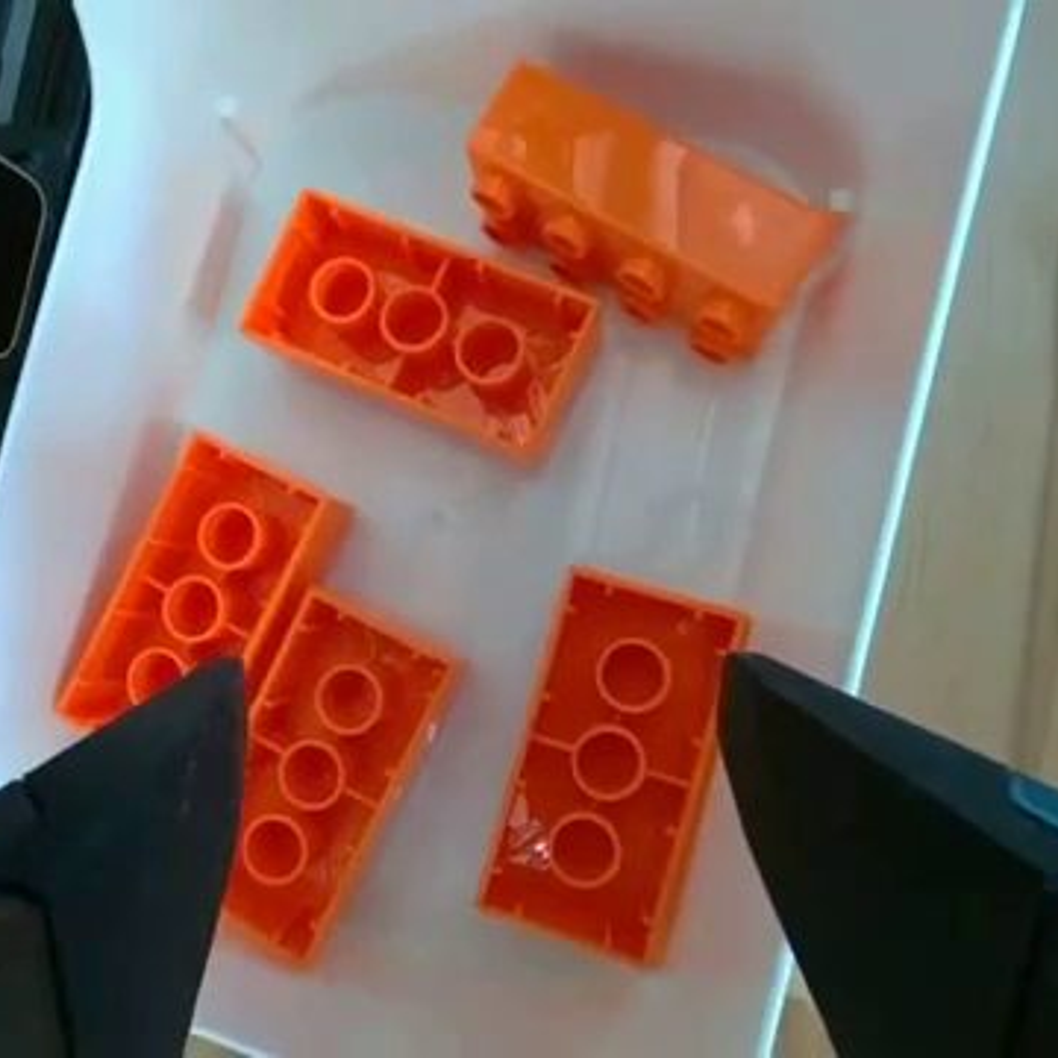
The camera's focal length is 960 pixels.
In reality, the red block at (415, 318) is 0.03 m wide.
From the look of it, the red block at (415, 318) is 0.19 m from the camera.
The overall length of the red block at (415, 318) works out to 0.07 m.
